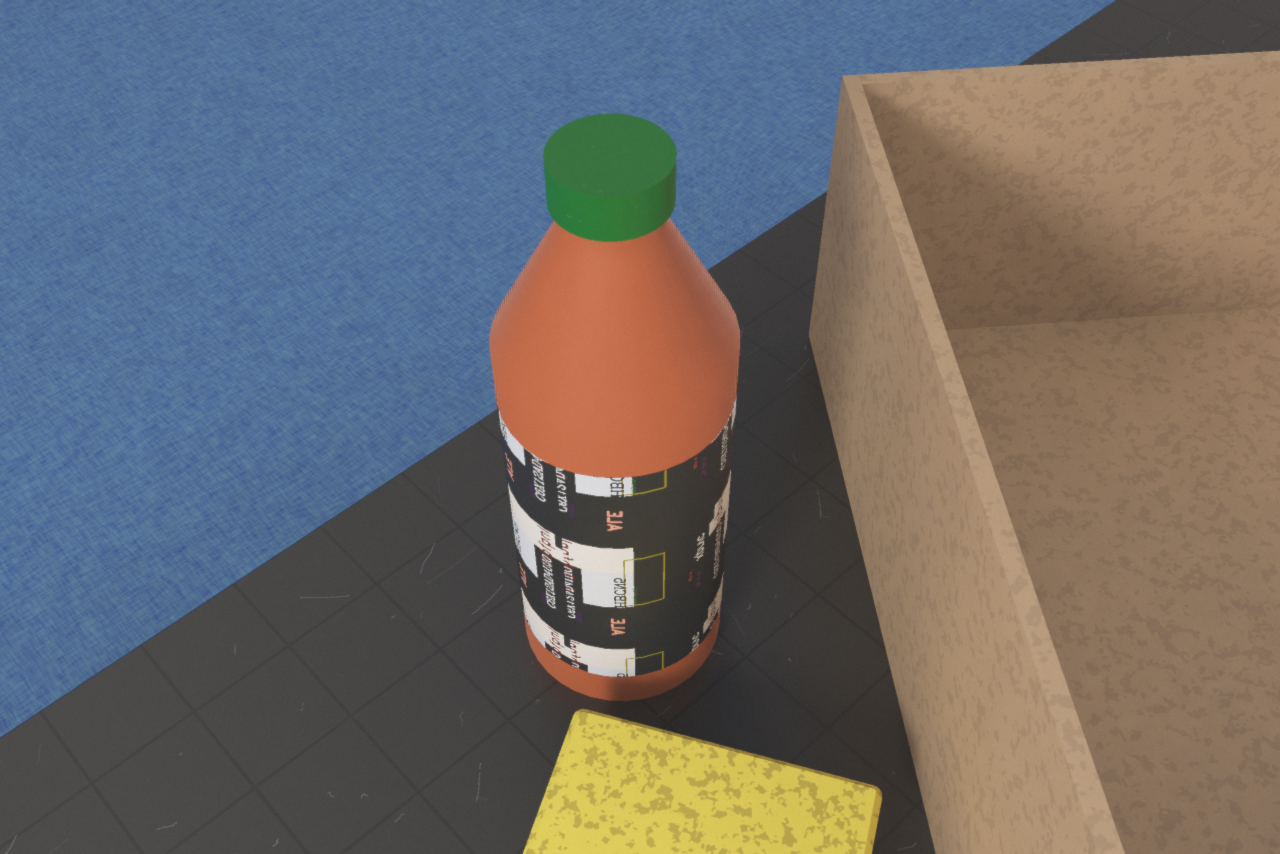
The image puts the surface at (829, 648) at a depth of 43 centimetres.
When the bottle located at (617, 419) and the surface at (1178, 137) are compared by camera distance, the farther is the surface at (1178, 137).
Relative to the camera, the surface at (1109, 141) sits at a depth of 46 centimetres.
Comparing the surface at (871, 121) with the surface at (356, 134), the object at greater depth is the surface at (356, 134).
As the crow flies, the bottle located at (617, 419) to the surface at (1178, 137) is 26 centimetres.
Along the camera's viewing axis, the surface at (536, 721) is 41 centimetres out.
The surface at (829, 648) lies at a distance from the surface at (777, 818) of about 8 centimetres.
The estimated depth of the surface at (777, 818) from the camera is 36 centimetres.
